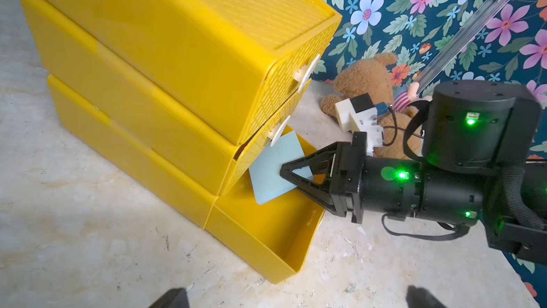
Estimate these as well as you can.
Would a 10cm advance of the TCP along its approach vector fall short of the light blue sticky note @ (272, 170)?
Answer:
yes
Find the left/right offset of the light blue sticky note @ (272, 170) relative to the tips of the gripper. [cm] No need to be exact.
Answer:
I'd say 3cm to the left.
